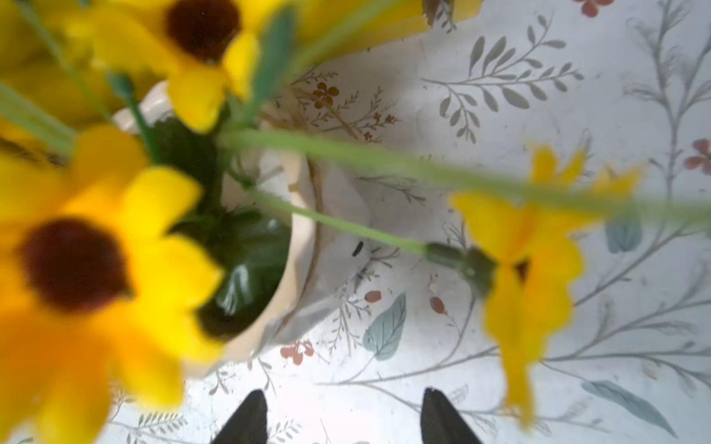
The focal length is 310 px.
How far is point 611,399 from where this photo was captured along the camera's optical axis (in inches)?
5.06

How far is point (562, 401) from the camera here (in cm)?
13.2

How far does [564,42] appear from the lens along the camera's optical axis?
145 mm

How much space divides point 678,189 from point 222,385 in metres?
0.23

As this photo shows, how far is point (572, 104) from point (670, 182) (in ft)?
0.16

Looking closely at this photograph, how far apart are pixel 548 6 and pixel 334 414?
0.21 metres

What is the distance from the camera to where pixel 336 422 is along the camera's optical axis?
0.506ft

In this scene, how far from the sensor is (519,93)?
0.15 metres

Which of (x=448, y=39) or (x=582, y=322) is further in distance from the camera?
(x=448, y=39)

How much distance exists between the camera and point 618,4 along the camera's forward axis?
14.1 centimetres

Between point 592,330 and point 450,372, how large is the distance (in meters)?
0.06

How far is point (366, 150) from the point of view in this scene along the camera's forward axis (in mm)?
161

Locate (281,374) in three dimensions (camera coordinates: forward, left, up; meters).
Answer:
(0.163, 0.041, -0.077)

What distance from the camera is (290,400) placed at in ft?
0.53

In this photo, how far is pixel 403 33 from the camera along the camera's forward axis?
16.0 cm

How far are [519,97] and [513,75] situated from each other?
11mm

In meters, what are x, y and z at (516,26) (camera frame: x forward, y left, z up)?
(0.150, -0.076, 0.086)

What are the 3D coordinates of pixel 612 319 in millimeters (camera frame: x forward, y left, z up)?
(131, -108, -39)

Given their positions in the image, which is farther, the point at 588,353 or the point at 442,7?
the point at 442,7

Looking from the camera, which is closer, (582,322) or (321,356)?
(582,322)

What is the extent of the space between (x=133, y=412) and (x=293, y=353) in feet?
0.38
